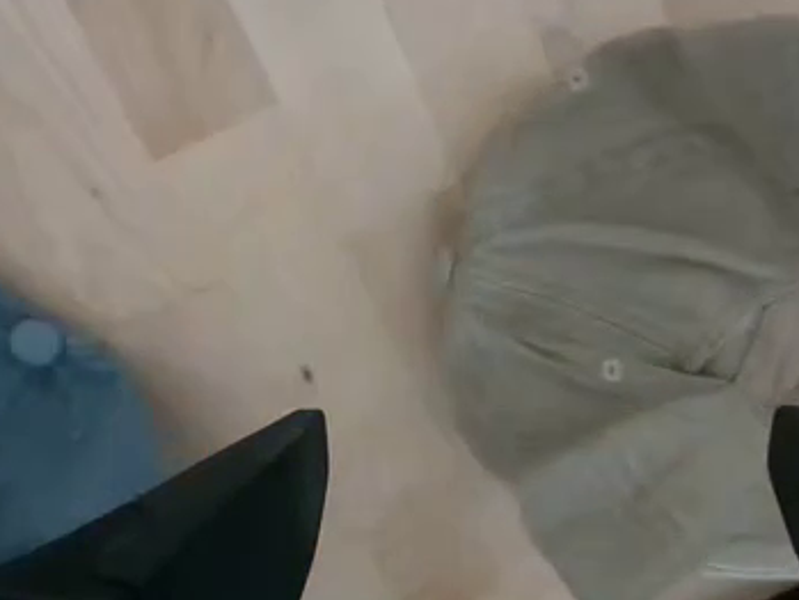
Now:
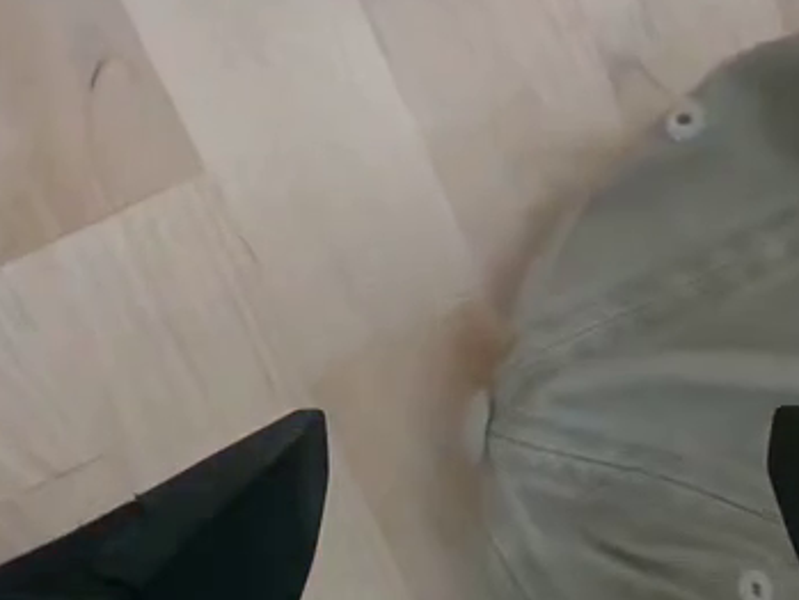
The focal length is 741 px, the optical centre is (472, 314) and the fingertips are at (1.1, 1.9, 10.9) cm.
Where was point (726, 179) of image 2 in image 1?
[607, 111]
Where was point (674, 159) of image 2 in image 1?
[571, 103]
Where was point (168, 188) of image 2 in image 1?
[257, 113]
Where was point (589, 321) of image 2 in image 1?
[517, 202]
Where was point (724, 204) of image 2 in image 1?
[605, 127]
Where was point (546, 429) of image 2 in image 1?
[489, 269]
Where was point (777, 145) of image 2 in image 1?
[636, 96]
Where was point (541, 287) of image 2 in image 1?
[487, 181]
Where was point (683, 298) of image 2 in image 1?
[577, 189]
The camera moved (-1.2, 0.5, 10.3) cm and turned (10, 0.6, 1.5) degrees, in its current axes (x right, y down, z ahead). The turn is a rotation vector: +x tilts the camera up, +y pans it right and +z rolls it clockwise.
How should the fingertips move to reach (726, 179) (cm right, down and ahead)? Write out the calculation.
In image 1: (607, 111)
Lens distortion: small
With the camera's turn undone = (607, 111) rotated by (-10, -0.6, -1.5) degrees = (591, 242)
Disparity in x = 591 - 726 = -135 px
Pixels from centre = 591 - 472 = 119 px
Depth = (focal length · move right - pixels from centre · move ahead) / disparity = (741 · (-1.2) - 119 · 10.3) / (-135) = (-889.2 - 1225.7) / (-135) = -2114.9 / (-135) = 15.7 cm
Right of the camera = (x - centre x) · depth / focal length = (726 - 472) · 15.7 / 741 = 5.4 cm
Down from the camera = (y - centre y) · depth / focal length = (179 - 314) · 15.7 / 741 = -2.9 cm
From the fingertips = (right, down, depth) - fingertips = (5.4, -2.9, 15.7) - (1.1, 1.9, 10.9) = (4.3, -4.8, 4.8) cm
Would closing now pinch that exact spot? no
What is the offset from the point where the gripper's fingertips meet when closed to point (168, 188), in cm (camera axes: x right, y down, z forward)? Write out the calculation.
In image 1: (257, 113)
Lens distortion: small
With the camera's turn undone = (257, 113) rotated by (-10, -0.6, -1.5) degrees = (252, 252)
Disparity in x = 252 - 168 = 84 px
Pixels from centre = 252 - 472 = -220 px
Depth = (focal length · move right - pixels from centre · move ahead) / disparity = (741 · (-1.2) - (-220) · 10.3) / 84 = (-889.2 - (-2266)) / 84 = 1376.8 / 84 = 16.4 cm
Right of the camera = (x - centre x) · depth / focal length = (168 - 472) · 16.4 / 741 = -6.7 cm
Down from the camera = (y - centre y) · depth / focal length = (188 - 314) · 16.4 / 741 = -2.8 cm
From the fingertips = (right, down, depth) - fingertips = (-6.7, -2.8, 16.4) - (1.1, 1.9, 10.9) = (-7.8, -4.7, 5.5) cm
Would closing now pinch that exact spot? no
